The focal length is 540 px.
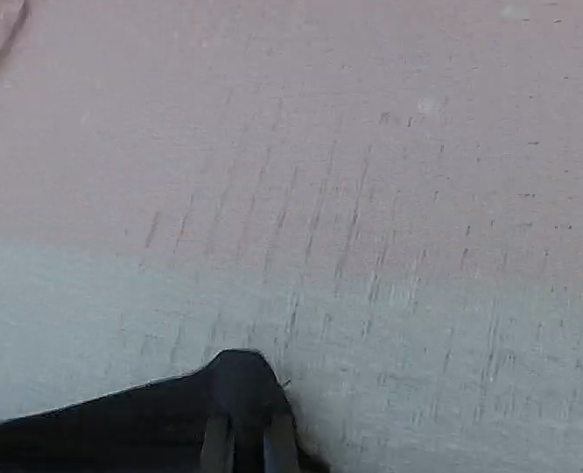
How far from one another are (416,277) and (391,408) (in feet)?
0.12

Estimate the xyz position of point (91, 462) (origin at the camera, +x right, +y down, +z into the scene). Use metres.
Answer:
(-0.059, 0.067, 0.142)

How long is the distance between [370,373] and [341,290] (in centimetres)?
2.6

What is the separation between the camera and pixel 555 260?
13.4cm

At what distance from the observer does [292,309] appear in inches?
6.14

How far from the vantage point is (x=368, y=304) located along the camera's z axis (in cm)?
14.8

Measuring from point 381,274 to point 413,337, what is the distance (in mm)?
21

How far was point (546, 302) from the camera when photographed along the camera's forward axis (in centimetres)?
13.0

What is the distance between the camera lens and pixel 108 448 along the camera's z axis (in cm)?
14.1

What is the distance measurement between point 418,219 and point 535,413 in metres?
0.06

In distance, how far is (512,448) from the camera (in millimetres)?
116

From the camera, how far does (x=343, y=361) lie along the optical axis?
0.14m

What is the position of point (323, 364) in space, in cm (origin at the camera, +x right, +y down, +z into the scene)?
(0.9, 3.5, 14.4)

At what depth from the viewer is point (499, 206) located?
0.15 m

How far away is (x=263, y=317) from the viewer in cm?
15.8

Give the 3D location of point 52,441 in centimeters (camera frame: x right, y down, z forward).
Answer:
(-7.2, 6.1, 14.4)

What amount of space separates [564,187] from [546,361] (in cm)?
5.2
